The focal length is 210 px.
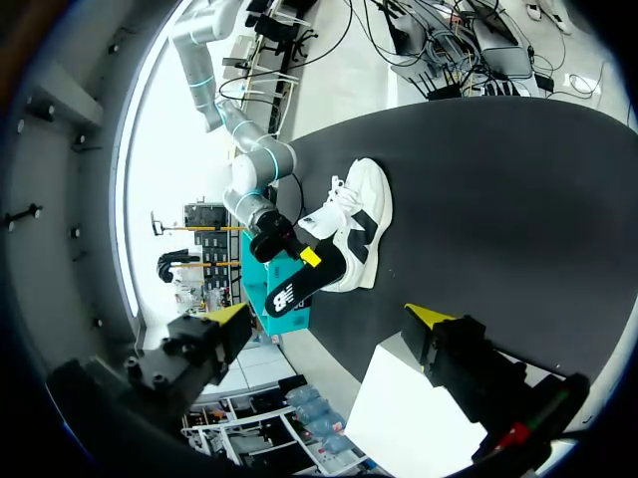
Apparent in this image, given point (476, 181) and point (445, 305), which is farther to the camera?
point (445, 305)

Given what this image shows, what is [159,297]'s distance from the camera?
2.731m

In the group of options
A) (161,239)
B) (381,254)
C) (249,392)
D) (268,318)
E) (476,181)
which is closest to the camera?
(476,181)

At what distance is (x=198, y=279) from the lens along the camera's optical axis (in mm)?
3039

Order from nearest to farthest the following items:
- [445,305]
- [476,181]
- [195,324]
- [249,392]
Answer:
[195,324] < [476,181] < [445,305] < [249,392]

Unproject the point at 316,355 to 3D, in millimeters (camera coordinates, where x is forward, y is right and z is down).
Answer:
(2202, -88, 1439)

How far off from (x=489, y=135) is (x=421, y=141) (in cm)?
13.9

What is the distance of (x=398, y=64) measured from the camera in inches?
29.31

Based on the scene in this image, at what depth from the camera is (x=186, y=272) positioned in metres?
2.913

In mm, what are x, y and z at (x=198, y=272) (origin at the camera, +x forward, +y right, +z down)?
(3017, -2083, 639)

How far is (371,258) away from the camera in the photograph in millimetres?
434

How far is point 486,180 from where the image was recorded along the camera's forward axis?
0.795ft

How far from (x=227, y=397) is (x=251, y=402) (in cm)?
36.4

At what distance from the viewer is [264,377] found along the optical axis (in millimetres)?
2483

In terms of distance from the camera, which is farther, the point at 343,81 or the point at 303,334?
the point at 303,334

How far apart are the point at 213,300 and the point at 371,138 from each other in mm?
3587

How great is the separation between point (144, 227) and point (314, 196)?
10.725 feet

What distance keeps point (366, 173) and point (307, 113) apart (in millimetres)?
2379

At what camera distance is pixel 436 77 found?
0.794 m

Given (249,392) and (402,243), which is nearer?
(402,243)

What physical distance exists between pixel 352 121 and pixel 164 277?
278.2cm

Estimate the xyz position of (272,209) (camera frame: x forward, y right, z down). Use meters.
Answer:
(0.518, -0.129, -0.062)

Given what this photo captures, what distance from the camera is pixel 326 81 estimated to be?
1953mm
